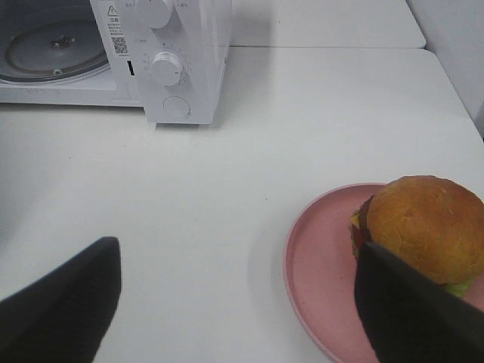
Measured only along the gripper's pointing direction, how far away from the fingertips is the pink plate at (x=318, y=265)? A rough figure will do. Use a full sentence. The gripper's remaining advance to be level with the pink plate at (x=318, y=265) is 8 inches.
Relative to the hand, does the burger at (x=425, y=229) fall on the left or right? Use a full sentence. To reach the burger at (x=425, y=229), the hand has to go right.
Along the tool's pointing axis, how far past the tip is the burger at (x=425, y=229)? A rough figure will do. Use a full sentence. Along the tool axis, the burger at (x=425, y=229) sits beyond the tool tip by 6 inches.
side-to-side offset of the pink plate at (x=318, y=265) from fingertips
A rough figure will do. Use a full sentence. The lateral shift required before the jaws line up with the pink plate at (x=318, y=265) is 3 inches right.
